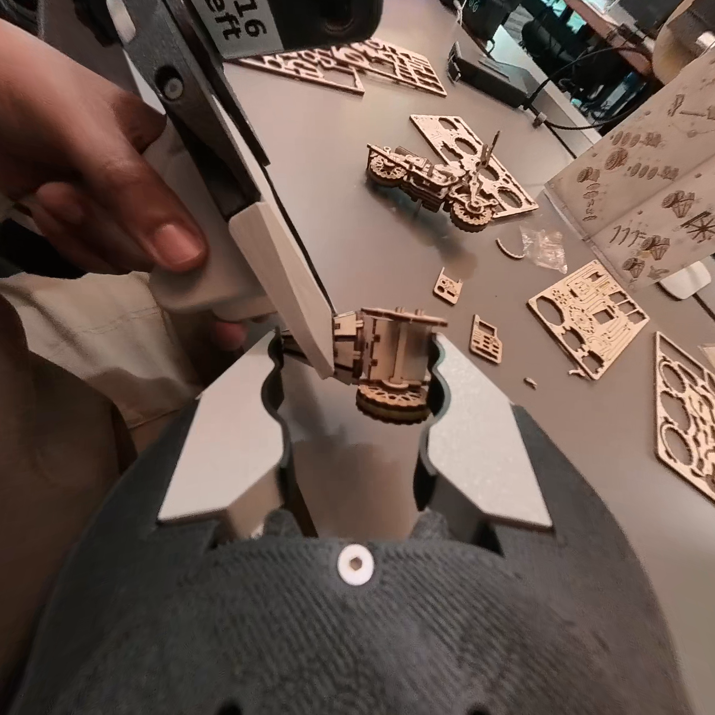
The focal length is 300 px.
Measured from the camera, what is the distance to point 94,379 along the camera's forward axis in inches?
8.15

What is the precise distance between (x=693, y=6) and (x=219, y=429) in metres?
0.594

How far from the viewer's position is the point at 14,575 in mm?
105

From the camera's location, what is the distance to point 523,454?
0.242 feet

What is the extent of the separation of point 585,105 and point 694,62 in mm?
2060

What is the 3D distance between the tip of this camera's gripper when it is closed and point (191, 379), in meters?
0.158

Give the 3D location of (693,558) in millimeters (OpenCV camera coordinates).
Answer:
(250, 149, 223)

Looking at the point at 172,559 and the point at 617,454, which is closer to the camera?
the point at 172,559

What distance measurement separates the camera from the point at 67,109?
9.4 cm

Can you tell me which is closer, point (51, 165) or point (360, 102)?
point (51, 165)

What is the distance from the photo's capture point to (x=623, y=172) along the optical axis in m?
0.339

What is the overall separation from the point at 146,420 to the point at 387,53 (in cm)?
51.6

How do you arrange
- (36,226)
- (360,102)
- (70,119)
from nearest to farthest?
(70,119), (36,226), (360,102)

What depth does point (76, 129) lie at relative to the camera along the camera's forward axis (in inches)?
3.70

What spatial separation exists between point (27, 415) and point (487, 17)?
852mm

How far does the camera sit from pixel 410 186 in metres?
0.265

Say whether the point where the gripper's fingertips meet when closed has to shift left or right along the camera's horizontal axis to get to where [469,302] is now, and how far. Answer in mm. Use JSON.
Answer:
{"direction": "right", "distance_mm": 96}

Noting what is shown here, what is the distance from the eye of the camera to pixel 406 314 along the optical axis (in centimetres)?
12.7

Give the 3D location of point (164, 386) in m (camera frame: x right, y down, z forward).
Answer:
(-0.144, 0.022, 0.223)

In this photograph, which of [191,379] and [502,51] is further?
[502,51]

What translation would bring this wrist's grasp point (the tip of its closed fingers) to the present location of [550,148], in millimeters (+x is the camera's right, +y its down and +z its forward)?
(301, -311, 314)

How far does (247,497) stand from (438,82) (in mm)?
559

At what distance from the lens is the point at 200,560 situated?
5.1cm

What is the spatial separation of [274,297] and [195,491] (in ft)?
0.211

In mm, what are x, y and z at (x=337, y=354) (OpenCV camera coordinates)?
(-8, -1, 126)

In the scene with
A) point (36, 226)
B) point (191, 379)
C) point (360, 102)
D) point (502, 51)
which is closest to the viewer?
point (36, 226)

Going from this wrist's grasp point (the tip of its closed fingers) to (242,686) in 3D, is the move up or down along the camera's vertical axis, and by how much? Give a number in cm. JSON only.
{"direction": "down", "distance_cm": 5.6}
